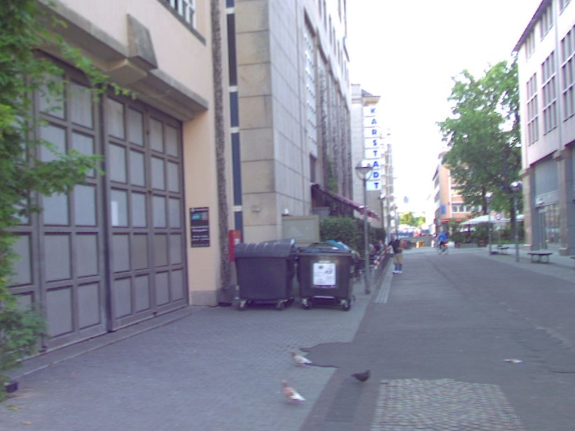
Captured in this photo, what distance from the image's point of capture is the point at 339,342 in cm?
1059

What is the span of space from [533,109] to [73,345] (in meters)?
41.0

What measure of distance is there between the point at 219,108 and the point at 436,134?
1948 inches

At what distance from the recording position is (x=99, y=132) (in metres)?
11.5

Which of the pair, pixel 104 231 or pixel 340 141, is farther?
pixel 340 141

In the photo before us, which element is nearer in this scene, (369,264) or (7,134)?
(7,134)

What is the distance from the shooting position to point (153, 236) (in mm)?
13799

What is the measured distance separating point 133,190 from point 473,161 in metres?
54.2

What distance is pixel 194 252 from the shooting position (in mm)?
15798

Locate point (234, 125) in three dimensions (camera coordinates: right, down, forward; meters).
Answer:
(-1.38, -2.23, 17.69)

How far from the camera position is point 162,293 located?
14.2 m

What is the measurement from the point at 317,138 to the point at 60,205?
740 inches

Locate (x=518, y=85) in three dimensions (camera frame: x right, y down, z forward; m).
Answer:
(16.15, -8.89, 50.26)

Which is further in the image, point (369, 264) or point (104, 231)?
point (369, 264)

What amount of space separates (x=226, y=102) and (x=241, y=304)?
17.7 feet

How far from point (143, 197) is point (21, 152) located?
6.70 metres

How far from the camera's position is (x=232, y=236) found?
16334 mm

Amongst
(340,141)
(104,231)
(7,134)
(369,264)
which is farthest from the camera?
(340,141)

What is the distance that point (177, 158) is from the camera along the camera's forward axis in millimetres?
15688

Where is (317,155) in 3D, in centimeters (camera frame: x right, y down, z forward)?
(118, -233, 2795)

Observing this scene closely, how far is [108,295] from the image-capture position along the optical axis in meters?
11.5

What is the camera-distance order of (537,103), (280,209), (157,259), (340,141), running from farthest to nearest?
(537,103) → (340,141) → (280,209) → (157,259)

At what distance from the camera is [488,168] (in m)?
62.9
